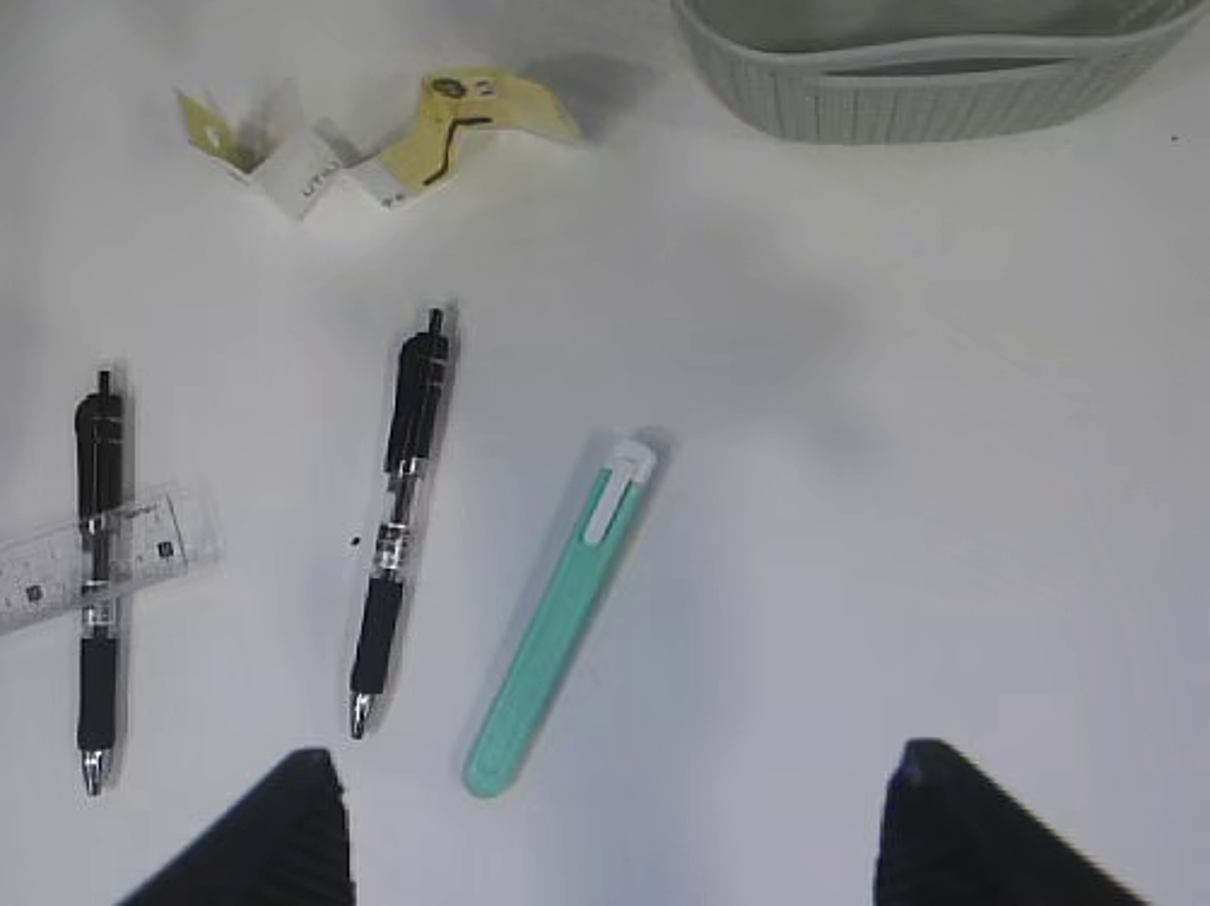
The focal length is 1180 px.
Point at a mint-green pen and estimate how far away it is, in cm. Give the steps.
Position in the image: (589, 560)
Opposite edges: (479, 796), (641, 444)
Span in pixels = sqrt((641 - 479)^2 + (796 - 444)^2) = 387 px
Real span: about 12.7 cm
Distance from the camera = focal length * real span / span in pixels = 1180 * 12.7 / 387 = 38.7 cm
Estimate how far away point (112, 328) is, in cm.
42.7
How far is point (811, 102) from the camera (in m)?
0.330
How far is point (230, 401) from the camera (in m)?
0.419
